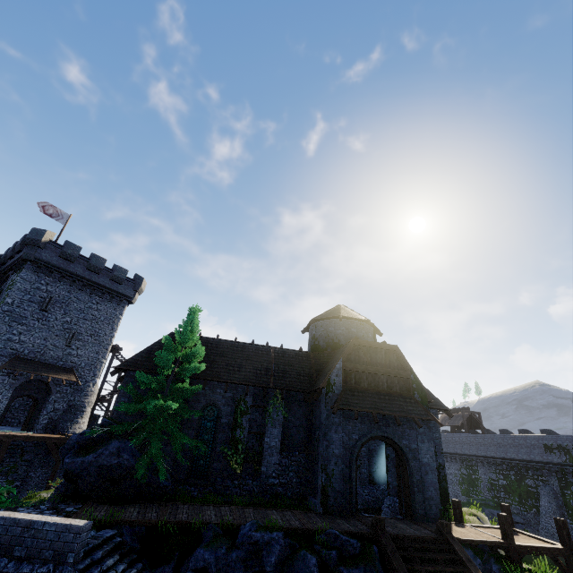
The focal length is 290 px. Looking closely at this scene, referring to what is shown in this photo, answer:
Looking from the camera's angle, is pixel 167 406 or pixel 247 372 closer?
pixel 167 406

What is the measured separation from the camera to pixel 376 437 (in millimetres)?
15898

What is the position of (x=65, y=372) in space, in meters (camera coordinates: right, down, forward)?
(-20.88, 8.09, 27.11)

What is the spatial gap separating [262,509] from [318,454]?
4.25 meters

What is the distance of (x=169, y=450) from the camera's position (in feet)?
52.9

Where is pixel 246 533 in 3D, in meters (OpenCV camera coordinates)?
(-1.42, 8.80, 10.22)

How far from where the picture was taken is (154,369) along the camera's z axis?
1764 centimetres

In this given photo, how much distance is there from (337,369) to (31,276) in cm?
2896

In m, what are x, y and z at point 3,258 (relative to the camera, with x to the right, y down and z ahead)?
(-30.23, -3.01, 30.56)

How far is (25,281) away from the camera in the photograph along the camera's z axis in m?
26.2

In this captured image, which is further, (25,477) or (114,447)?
(25,477)

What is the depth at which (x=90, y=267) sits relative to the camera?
30125 mm

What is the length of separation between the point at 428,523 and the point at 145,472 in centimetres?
1389

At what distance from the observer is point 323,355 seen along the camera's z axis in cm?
2120

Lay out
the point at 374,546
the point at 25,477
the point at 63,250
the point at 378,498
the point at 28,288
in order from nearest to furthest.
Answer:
the point at 374,546 < the point at 378,498 < the point at 25,477 < the point at 28,288 < the point at 63,250

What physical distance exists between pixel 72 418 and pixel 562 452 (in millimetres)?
48203

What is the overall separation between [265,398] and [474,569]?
11.9m

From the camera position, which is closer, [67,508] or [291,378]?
[67,508]

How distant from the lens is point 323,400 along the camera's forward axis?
16.5m

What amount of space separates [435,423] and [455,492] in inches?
1304

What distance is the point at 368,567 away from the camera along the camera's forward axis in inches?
386

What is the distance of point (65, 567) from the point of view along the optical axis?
282 inches

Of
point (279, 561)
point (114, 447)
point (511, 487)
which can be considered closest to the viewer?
point (279, 561)
